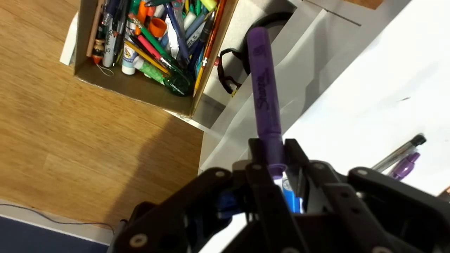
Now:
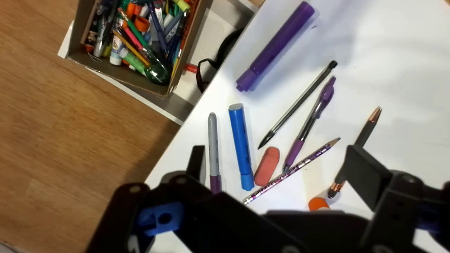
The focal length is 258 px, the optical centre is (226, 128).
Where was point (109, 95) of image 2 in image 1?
hidden
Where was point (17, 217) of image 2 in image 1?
[39, 187]
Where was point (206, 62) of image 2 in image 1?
[230, 53]
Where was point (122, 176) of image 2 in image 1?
[137, 150]
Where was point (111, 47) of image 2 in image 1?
[123, 55]
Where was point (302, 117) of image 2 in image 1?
hidden
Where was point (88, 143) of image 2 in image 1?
[99, 119]
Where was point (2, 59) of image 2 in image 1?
out of view
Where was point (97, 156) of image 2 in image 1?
[109, 132]
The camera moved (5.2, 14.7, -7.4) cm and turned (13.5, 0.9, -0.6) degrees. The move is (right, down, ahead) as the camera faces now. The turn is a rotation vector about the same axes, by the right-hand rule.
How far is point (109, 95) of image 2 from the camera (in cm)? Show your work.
Same point in image 1: hidden, so can't triangulate
Estimated depth ≈ 108.2 cm
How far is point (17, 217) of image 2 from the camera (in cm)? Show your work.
Same point in image 1: (39, 187)
Lens distortion: small
Without the rotation = (39, 187) rotated by (-13.5, -0.9, 0.6) degrees = (15, 255)
Parallax in y = 255 − 217 = 38 px
Pixels from centre = 255 − 128 = 127 px
Depth = (focal length × move down − pixels from centre × move ahead) ÷ parallax = (258 × 14.7 − 127 × (-7.4)) ÷ 38 = (3792.6 − (-939.8)) ÷ 38 = 4732.4 ÷ 38 = 124.5 cm
